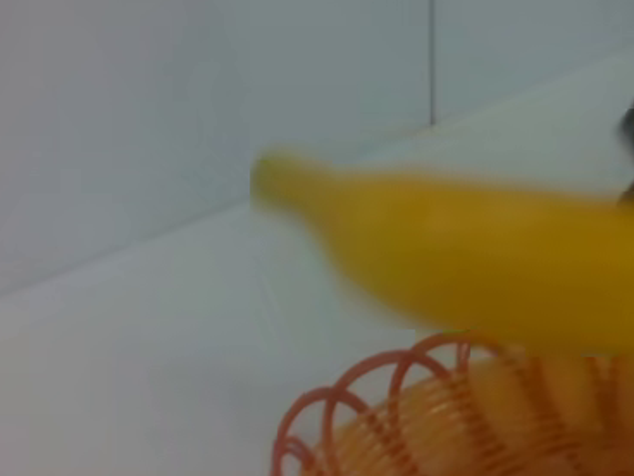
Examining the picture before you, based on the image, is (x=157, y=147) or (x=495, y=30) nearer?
(x=157, y=147)

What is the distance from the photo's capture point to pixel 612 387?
352 mm

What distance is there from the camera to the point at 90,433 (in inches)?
15.16

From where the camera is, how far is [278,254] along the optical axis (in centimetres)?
52.0

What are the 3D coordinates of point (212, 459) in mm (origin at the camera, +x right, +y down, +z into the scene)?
(-36, 77, 366)

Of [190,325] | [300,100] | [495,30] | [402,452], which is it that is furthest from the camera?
[495,30]

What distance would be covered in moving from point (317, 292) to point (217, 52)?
0.451 feet

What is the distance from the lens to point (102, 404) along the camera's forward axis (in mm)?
403

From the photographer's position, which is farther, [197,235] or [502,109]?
[502,109]

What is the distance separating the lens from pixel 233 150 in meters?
0.56

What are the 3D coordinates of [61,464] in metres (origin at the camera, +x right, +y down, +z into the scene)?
(-0.088, 0.078, 0.369)

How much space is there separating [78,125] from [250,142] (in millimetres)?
110

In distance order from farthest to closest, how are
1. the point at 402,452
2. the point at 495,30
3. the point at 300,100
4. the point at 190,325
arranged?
the point at 495,30 → the point at 300,100 → the point at 190,325 → the point at 402,452

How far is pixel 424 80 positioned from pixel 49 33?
0.28 m

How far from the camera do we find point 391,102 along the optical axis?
2.115ft

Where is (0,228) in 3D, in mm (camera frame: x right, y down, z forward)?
(-138, -4, 465)

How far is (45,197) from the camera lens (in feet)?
1.56

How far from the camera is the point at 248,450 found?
1.212 ft

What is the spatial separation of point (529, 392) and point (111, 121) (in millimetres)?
241

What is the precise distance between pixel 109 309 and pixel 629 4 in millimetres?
557

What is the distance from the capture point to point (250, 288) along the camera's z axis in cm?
48.7

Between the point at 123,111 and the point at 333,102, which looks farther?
the point at 333,102

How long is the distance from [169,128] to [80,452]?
0.636 feet
